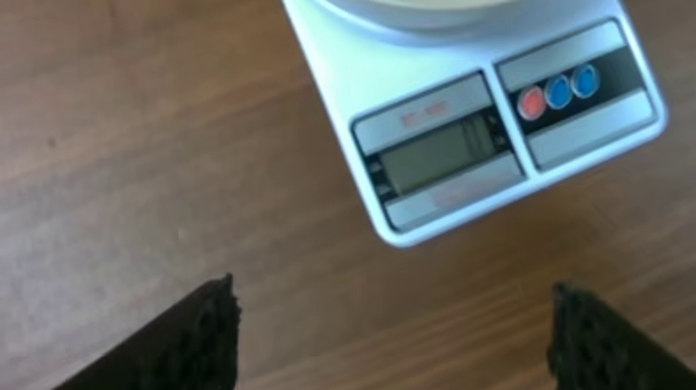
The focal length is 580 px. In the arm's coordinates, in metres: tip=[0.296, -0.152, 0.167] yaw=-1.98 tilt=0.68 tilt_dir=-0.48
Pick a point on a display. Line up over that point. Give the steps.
Display: pixel (453, 147)
Spot straight below the gripper: (383, 265)
Offset right in the picture ≈ 0.031 m
Offset up in the picture ≈ 0.054 m
Picture right, in the arm's axes = (cos(yaw), sin(yaw)) = (cos(-1.98), sin(-1.98)) = (-0.398, -0.917)
Picture up, in the arm's axes = (-sin(yaw), cos(yaw)) = (0.917, -0.398)
Move = offset right · picture right + offset up · picture up = 0.031 · (-0.398, -0.917) + 0.054 · (0.917, -0.398) = (0.037, -0.050) m
Goal = tip + move = (0.296, -0.152) + (0.037, -0.050) = (0.333, -0.202) m
Length of the move = √(0.037² + (-0.050)²) = 0.062 m
Lined up before the move (within 0.02 m)? 0.062 ≥ 0.02, so no
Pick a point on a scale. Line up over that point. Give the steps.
Scale: pixel (481, 110)
Spot straight below the gripper: (383, 265)
Offset right in the picture ≈ 0.044 m
Offset up in the picture ≈ 0.071 m
Picture right, in the arm's axes = (cos(yaw), sin(yaw)) = (cos(-1.98), sin(-1.98)) = (-0.398, -0.917)
Picture up, in the arm's axes = (-sin(yaw), cos(yaw)) = (0.917, -0.398)
Move = offset right · picture right + offset up · picture up = 0.044 · (-0.398, -0.917) + 0.071 · (0.917, -0.398) = (0.048, -0.069) m
Goal = tip + move = (0.296, -0.152) + (0.048, -0.069) = (0.344, -0.221) m
Length of the move = √(0.048² + (-0.069)²) = 0.084 m
Lined up before the move (within 0.02 m)? 0.084 ≥ 0.02, so no
